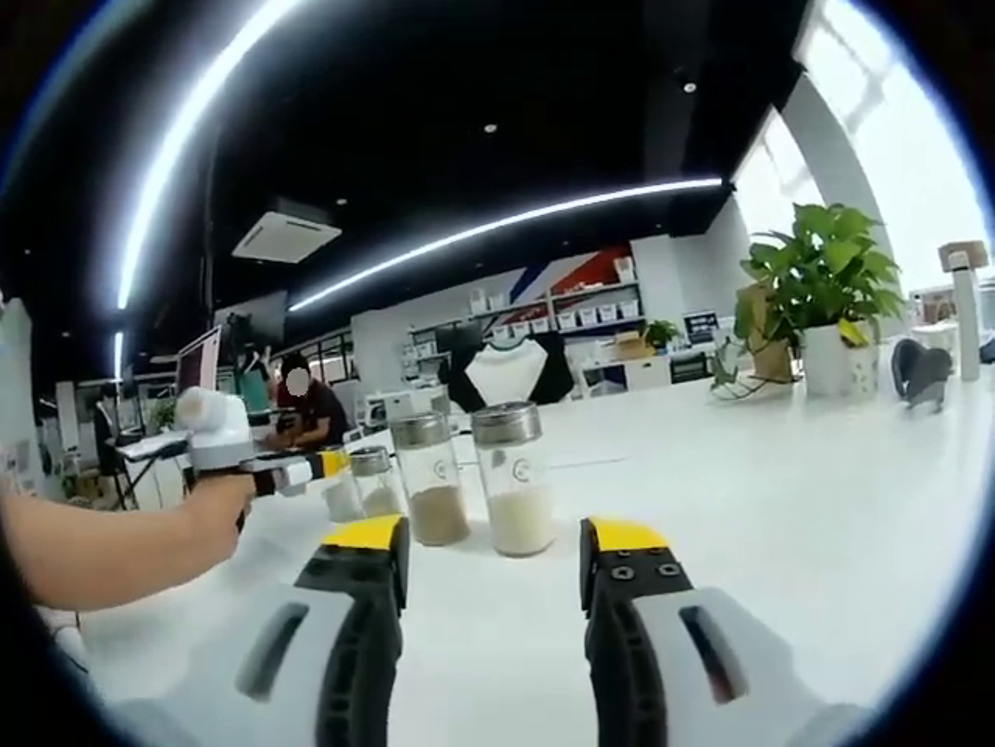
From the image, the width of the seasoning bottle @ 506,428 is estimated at 49 mm.
